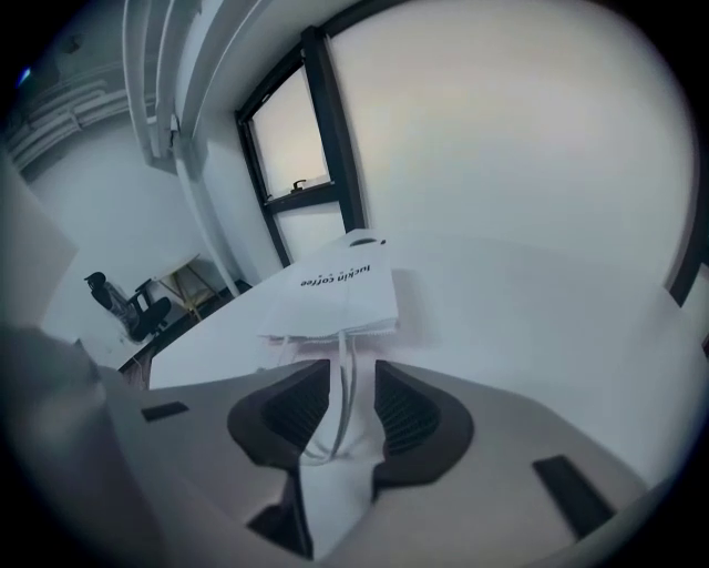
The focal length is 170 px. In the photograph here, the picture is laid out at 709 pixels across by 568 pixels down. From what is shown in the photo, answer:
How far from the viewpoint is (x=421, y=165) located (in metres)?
0.545

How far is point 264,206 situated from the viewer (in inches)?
48.41

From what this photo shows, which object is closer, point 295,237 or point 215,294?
point 295,237

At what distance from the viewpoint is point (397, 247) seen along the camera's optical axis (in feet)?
1.091

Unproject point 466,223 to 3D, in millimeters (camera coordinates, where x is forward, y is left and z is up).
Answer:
(561, -446, 224)

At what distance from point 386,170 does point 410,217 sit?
234 mm

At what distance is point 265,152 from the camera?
960 mm

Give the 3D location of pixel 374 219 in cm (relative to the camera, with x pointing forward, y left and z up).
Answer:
(80.6, -11.2, 31.0)

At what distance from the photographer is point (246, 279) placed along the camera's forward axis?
186.6 centimetres

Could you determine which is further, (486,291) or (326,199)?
(326,199)

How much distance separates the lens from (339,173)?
68.7 cm

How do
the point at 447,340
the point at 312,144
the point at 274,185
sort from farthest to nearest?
the point at 274,185
the point at 312,144
the point at 447,340

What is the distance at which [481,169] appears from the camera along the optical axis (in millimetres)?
427

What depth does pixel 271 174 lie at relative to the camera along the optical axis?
1.060 metres

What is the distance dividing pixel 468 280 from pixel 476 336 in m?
0.098

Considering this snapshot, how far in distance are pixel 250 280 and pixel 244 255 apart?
15.93 inches

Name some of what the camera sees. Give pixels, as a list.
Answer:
- bag [332, 293]

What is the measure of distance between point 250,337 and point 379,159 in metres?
0.776
